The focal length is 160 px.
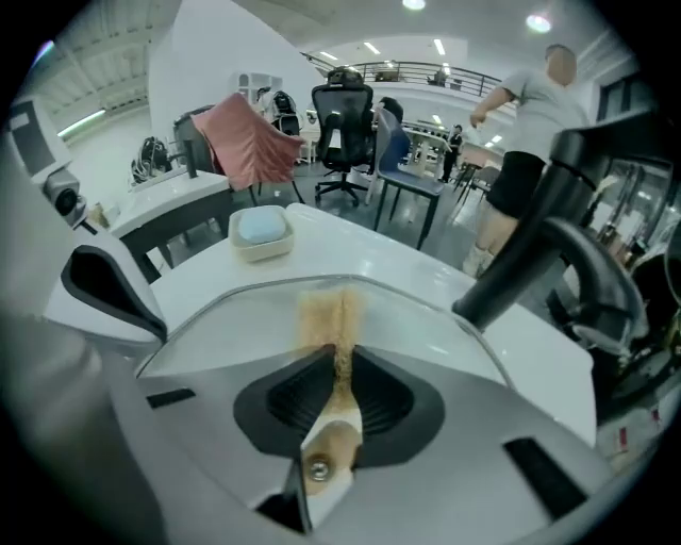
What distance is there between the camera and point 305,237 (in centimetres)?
20.2

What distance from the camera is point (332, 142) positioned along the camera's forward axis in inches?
45.00

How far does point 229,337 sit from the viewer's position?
0.116m

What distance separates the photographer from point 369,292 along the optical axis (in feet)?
0.504

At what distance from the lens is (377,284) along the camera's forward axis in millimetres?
153

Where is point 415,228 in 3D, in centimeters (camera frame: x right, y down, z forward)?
(62.7, -36.2, 130.2)

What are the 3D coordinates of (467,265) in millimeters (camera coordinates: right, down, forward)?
(915, -33, 1010)

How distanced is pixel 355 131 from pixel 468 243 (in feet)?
4.600

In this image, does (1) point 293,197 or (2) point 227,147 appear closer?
(2) point 227,147

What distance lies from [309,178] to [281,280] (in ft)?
8.122

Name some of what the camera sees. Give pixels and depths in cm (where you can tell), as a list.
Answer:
- glass (255, 319)
- tan scrubber (331, 319): 11.7 cm

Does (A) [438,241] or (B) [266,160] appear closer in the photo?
(B) [266,160]

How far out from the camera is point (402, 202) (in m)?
1.689

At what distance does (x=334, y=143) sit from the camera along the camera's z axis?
44.98 inches

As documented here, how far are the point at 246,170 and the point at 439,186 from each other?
1.274 metres

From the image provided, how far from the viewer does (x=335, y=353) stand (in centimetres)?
9.9

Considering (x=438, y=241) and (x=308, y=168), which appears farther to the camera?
(x=308, y=168)

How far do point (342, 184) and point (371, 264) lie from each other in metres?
1.619
